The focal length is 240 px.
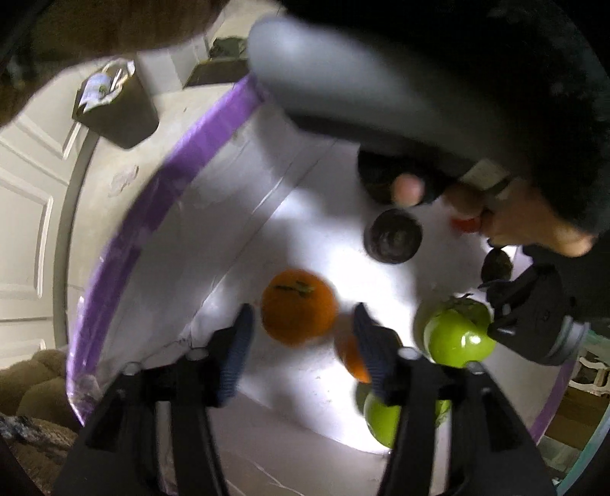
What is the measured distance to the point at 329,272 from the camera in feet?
0.525

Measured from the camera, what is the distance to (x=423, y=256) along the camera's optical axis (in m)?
0.155

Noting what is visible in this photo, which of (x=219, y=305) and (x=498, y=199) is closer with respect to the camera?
(x=498, y=199)

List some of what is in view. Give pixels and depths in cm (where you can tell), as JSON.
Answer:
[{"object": "brown fuzzy cushion", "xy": [34, 381]}, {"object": "orange", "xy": [297, 305]}, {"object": "dark bin", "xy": [114, 107]}, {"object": "dark fruit", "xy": [392, 237], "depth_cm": 12.9}, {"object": "small red fruit", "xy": [464, 223]}]

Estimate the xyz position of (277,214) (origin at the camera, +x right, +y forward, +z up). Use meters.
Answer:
(-0.019, 0.167, 0.026)

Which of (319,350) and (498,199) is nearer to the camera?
(498,199)

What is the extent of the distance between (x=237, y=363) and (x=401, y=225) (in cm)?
11.2

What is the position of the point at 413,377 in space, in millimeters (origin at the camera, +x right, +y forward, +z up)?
(33, 58, -38)

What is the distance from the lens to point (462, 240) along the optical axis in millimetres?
156

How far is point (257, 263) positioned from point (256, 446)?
120 millimetres

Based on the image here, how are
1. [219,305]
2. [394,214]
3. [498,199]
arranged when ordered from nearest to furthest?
[498,199] < [394,214] < [219,305]

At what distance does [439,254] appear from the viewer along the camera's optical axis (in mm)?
155

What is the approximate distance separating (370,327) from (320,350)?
0.073 metres

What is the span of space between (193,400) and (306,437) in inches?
4.83

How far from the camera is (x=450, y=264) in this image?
0.154 metres

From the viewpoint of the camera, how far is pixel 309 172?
0.558ft

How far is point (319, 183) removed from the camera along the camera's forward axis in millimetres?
170

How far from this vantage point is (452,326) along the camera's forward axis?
11.1 centimetres
